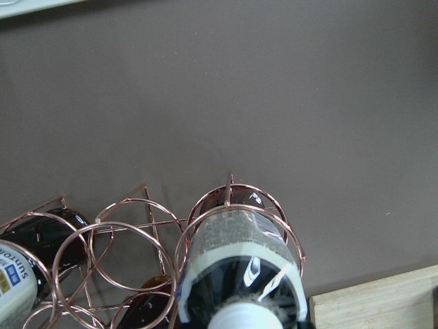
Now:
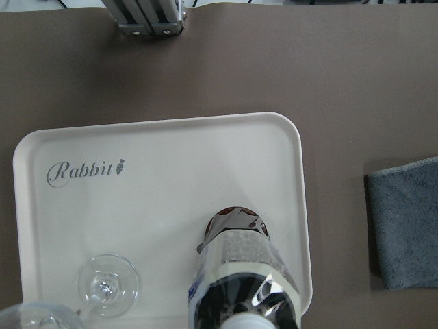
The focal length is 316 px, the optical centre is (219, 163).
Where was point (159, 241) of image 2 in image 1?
out of view
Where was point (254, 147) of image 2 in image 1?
out of view
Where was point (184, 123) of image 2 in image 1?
out of view
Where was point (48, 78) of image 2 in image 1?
out of view
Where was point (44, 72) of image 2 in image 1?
out of view
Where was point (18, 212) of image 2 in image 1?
out of view
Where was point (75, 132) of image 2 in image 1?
out of view
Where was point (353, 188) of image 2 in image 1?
out of view
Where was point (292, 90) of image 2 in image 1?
out of view
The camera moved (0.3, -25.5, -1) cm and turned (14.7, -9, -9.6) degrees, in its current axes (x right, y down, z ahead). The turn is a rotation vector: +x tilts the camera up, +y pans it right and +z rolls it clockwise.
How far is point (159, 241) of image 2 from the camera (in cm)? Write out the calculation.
Same point in image 1: out of view, so can't triangulate
Estimated depth ≈ 34.2 cm
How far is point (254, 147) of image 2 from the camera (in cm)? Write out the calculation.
Same point in image 1: out of view, so can't triangulate
Estimated depth ≈ 34.0 cm
